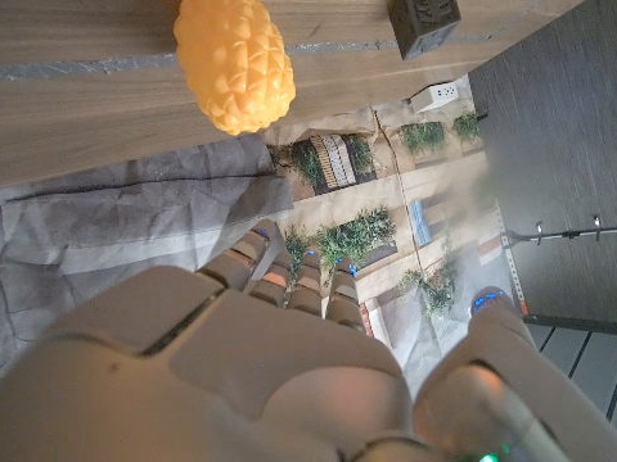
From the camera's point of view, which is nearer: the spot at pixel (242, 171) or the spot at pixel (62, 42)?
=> spot at pixel (62, 42)
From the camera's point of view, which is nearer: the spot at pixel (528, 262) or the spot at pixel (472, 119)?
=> spot at pixel (472, 119)
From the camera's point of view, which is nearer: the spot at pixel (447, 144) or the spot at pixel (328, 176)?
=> spot at pixel (328, 176)
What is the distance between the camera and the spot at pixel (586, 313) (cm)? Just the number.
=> 188.2
